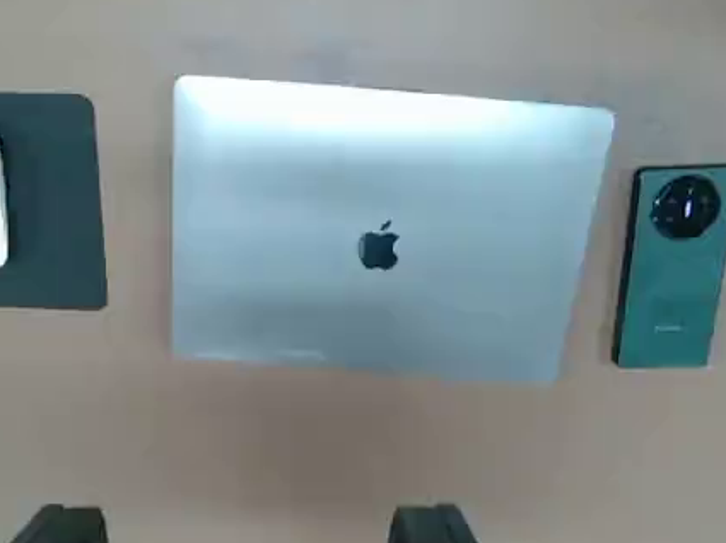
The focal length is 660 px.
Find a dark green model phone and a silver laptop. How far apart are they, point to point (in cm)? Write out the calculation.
Dark green model phone: pixel (684, 204), depth ≈ 47.5 cm
Silver laptop: pixel (380, 229), depth ≈ 48.9 cm
Difference in the image plane ≈ 22.0 cm
Depth difference = 48.9 − 47.5 = 1.4 cm
Distance = √(difference in the image plane² + depth difference²) = √(22.0² + 1.4²) = 22.0 cm
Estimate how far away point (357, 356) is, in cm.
52.6
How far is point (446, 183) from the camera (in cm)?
47.5
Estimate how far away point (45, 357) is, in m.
0.540
